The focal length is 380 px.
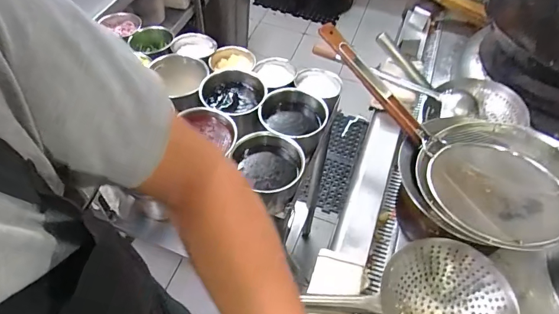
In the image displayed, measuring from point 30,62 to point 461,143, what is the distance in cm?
76.3

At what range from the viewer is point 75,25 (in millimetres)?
234

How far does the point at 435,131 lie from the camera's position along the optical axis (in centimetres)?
78.4

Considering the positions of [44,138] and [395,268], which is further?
[395,268]

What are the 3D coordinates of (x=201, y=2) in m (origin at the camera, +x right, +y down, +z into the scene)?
(-0.342, -0.680, 1.681)

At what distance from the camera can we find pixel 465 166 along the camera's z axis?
0.762 meters

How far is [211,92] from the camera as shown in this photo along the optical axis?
93.8cm

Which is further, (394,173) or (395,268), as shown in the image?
(394,173)

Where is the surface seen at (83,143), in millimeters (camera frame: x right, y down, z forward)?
(-127, -9, 246)

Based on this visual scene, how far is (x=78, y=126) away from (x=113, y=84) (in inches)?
1.47

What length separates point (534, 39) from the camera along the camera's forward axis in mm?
934

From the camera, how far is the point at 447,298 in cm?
73.3

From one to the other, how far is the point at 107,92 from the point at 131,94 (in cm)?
1.9

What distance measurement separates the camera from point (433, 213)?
68.4 centimetres

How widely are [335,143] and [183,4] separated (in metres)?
0.884

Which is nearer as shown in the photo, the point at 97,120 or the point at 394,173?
the point at 97,120

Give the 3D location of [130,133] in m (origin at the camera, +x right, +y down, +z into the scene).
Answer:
(-0.104, -0.017, 0.267)

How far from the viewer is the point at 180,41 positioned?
3.389 ft

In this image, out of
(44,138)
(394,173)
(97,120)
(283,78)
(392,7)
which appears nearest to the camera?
(44,138)

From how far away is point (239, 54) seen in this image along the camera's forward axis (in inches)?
40.39

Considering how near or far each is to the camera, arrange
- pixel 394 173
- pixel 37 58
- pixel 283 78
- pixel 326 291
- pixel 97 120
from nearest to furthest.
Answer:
pixel 37 58, pixel 97 120, pixel 326 291, pixel 394 173, pixel 283 78

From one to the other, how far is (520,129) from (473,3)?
2.014 ft

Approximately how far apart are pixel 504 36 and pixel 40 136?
1043mm
